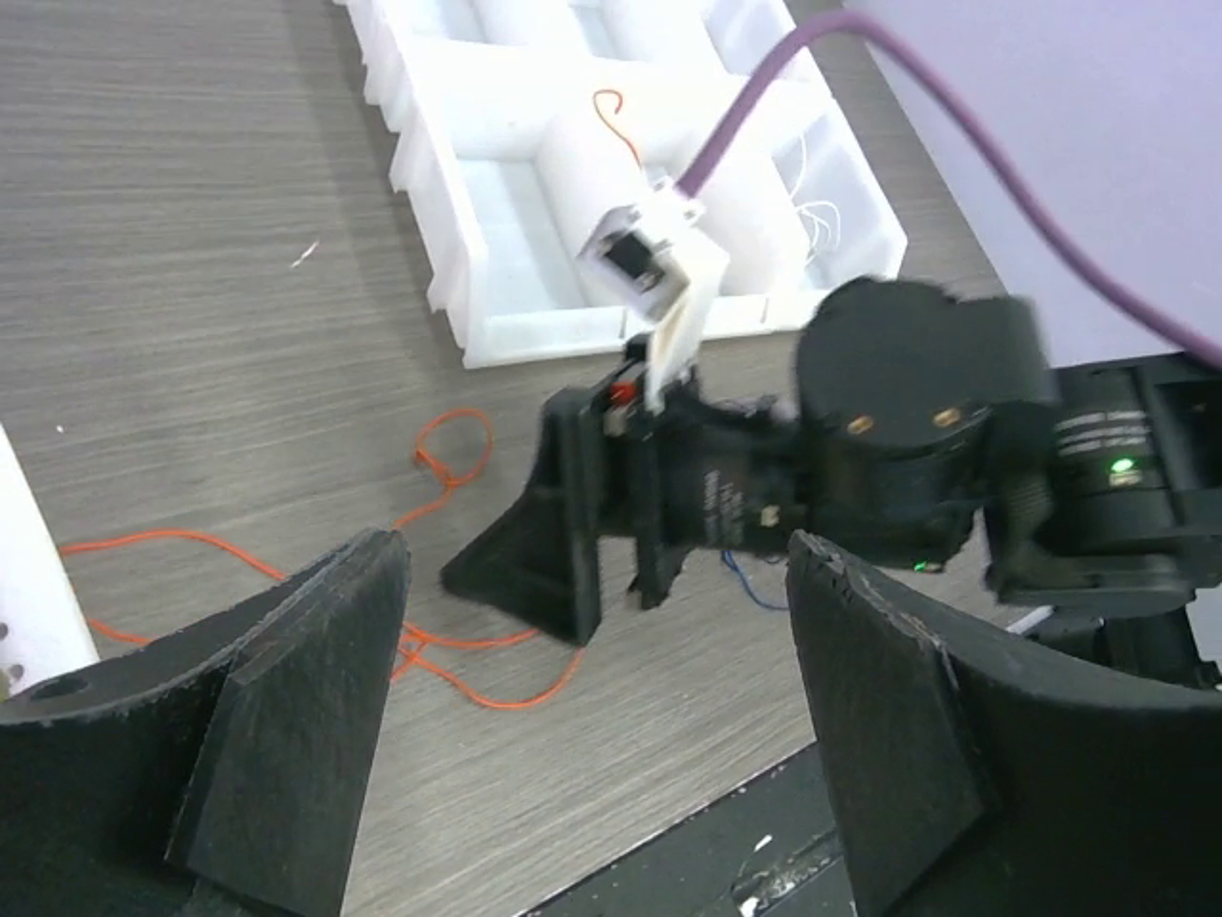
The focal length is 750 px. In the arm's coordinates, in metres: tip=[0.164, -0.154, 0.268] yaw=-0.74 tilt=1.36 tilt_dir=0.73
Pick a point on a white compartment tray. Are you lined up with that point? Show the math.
White compartment tray: pixel (510, 167)
Going straight down, the gripper lands at: (376, 716)
Error right in the image ≈ 0.041 m
Error up in the image ≈ 0.370 m
Image right, in the arm's axes = (cos(yaw), sin(yaw)) = (cos(-0.74), sin(-0.74)) = (0.738, -0.674)
Image up, in the arm's axes = (-sin(yaw), cos(yaw)) = (0.674, 0.738)
Move = error right · image right + error up · image up = 0.041 · (0.738, -0.674) + 0.370 · (0.674, 0.738) = (0.280, 0.245) m
Goal = tip + move = (0.164, -0.154) + (0.280, 0.245) = (0.444, 0.091) m
Distance to move = √(0.280² + 0.245²) = 0.372 m
Lined up (within 0.02 m)? 0.372 ≥ 0.02, so no
